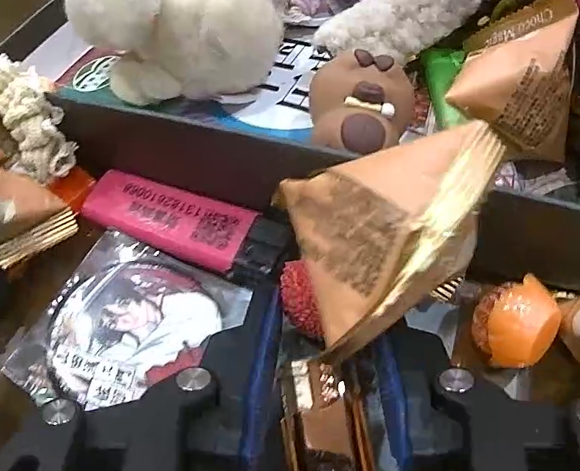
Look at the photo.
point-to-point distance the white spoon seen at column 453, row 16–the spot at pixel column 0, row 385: no white spoon in this image
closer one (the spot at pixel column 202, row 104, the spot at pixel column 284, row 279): the spot at pixel column 284, row 279
